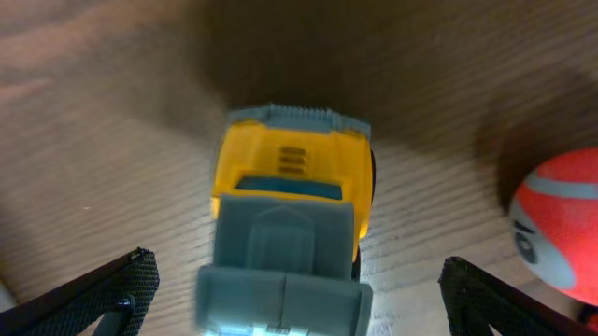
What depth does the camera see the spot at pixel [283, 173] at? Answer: 9.6 centimeters.
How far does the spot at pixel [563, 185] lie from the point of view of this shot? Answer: 10.9 centimeters.
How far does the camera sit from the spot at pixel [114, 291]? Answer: 7.5 centimeters.
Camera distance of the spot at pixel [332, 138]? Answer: 10.2 centimeters.
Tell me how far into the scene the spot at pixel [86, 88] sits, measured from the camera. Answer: 14.2 centimeters.
